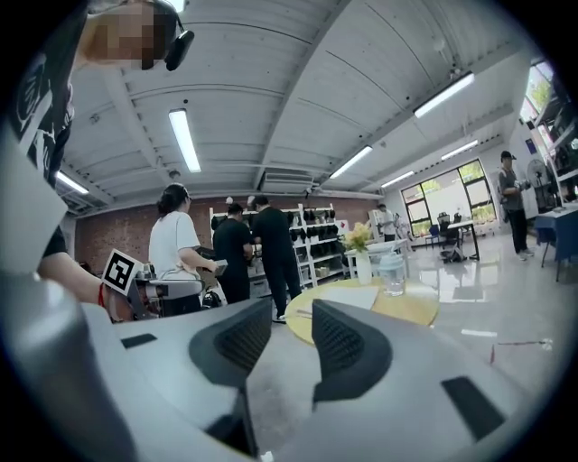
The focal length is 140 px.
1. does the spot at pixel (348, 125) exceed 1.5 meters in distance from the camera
Yep
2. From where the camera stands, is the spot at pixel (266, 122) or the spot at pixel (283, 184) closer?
The spot at pixel (266, 122)
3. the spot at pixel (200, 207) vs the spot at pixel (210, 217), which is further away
The spot at pixel (200, 207)
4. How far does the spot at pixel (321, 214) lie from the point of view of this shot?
3.60 meters
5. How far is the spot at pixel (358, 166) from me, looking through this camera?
3.55 meters
